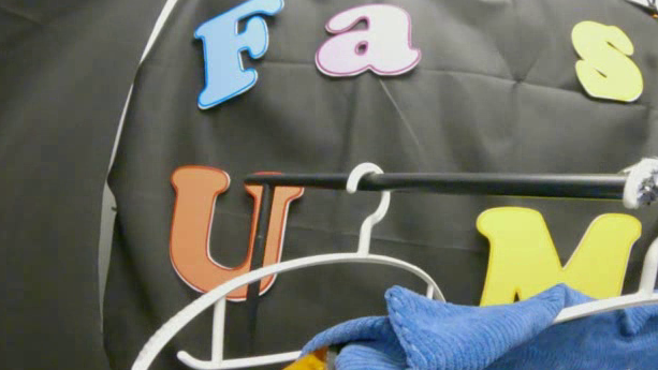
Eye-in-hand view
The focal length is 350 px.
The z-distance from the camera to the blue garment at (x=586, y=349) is 12.3 cm.
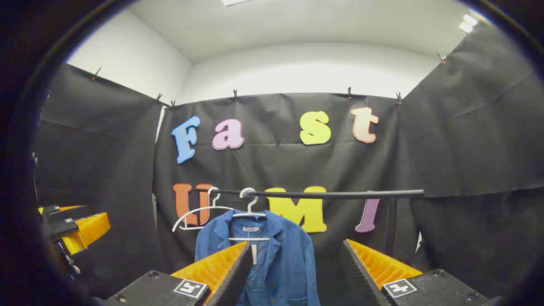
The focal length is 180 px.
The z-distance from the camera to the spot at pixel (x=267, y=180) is 104.2 cm.
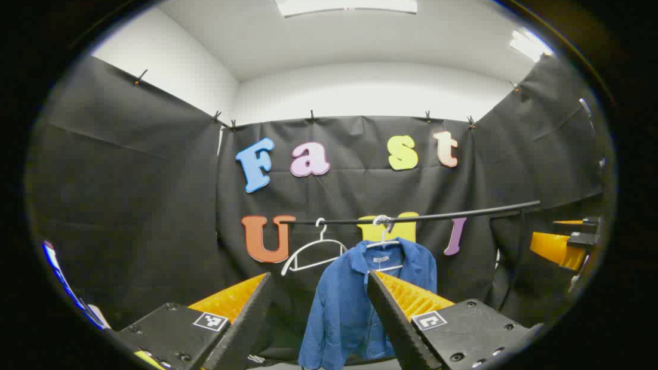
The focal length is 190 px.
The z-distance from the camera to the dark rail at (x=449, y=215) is 42.8 cm.
